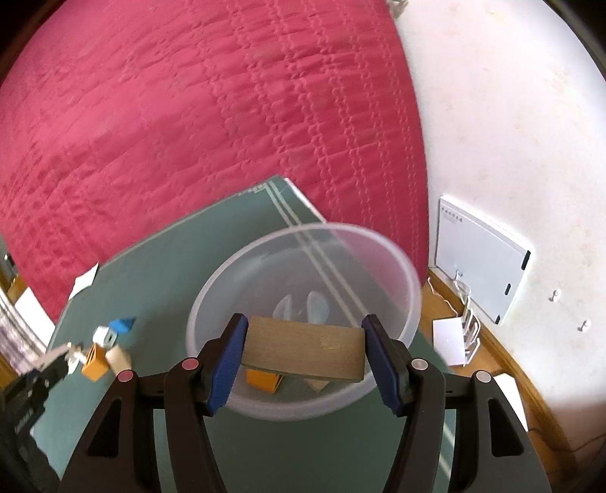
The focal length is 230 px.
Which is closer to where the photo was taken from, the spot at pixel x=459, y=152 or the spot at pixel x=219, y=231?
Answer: The spot at pixel x=219, y=231.
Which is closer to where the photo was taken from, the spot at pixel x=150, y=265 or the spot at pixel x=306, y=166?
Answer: The spot at pixel x=150, y=265.
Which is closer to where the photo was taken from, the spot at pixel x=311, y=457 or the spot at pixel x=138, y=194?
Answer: The spot at pixel x=311, y=457.
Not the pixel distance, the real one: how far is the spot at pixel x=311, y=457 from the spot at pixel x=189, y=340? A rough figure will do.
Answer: Approx. 15 cm.
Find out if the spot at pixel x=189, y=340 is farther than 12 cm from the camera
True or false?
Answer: True.
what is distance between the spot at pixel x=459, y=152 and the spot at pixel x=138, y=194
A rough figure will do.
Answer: Approx. 95 cm.
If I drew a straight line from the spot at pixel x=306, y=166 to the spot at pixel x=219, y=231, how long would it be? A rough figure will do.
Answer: Approx. 31 cm.
